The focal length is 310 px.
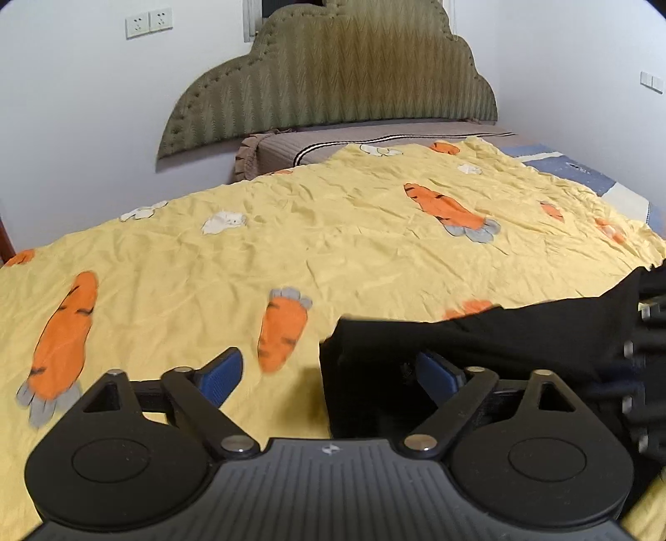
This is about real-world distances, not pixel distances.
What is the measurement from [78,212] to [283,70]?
3.111 ft

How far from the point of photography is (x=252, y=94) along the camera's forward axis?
995 mm

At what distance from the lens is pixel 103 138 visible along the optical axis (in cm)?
79.5

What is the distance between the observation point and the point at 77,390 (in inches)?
7.91

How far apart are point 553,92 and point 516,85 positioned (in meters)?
0.312

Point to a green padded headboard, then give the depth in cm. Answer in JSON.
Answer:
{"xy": [333, 75], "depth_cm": 110.8}

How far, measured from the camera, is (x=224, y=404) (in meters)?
0.218

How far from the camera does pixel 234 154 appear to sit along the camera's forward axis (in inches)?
43.85

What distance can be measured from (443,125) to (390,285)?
1487 mm

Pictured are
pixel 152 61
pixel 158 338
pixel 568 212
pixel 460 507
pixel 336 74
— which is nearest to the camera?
pixel 460 507

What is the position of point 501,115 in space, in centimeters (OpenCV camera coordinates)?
(131.2, -124.1, 188.0)

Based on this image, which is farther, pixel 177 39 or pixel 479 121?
pixel 479 121

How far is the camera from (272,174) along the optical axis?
62.0cm

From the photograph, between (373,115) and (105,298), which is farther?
(373,115)

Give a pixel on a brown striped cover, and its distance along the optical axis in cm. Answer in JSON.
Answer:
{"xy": [326, 140], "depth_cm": 95.6}

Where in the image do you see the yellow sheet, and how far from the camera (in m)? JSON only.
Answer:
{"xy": [333, 232], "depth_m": 0.414}

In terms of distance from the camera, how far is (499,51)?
1569 mm

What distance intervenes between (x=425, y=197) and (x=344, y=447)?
1.716ft

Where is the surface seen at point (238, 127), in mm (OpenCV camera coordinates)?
(-343, -564, 1042)

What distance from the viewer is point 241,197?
1.700ft
